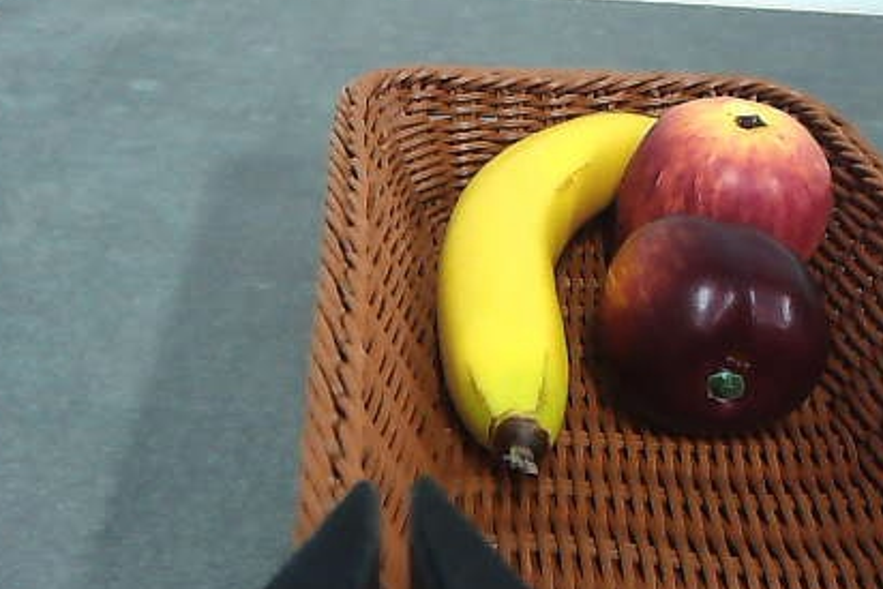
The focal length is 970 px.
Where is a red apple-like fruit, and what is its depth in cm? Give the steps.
Pixel: (729, 165)
Edges: (630, 161), (830, 186)
Apparent size = √((830 - 630)² + (186 - 161)²) = 202 px
Actual size ≈ 6.4 cm
Depth = focal length × actual size / apparent size = 970 × 6.4 / 202 = 30.7 cm
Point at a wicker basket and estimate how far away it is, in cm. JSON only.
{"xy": [680, 583], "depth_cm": 24.8}
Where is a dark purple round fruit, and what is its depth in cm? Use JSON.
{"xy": [714, 320], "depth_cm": 26.6}
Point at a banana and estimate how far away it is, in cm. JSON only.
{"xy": [513, 285], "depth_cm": 28.6}
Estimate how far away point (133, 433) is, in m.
0.295
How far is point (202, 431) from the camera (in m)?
0.297
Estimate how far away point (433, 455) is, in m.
0.275
